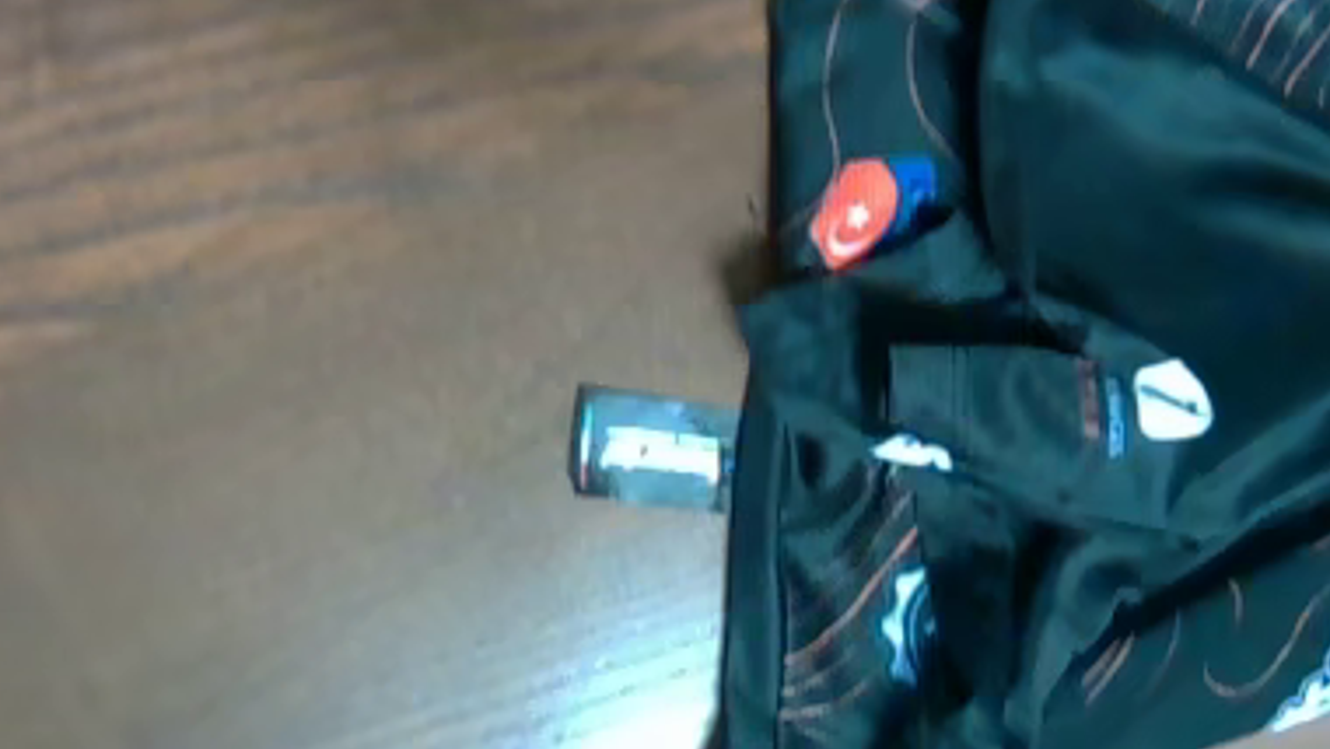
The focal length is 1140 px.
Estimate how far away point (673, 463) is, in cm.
32.5
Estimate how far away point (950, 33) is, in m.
0.311
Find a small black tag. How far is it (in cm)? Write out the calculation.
Location: (649, 449)
Edge pixels: (571, 438), (730, 461)
Apparent span = √((730 − 571)² + (461 − 438)²) = 161 px
Real span ≈ 4.6 cm
Distance = focal length × real span / apparent span = 1140 × 4.6 / 161 = 32.6 cm
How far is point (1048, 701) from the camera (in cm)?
32.8
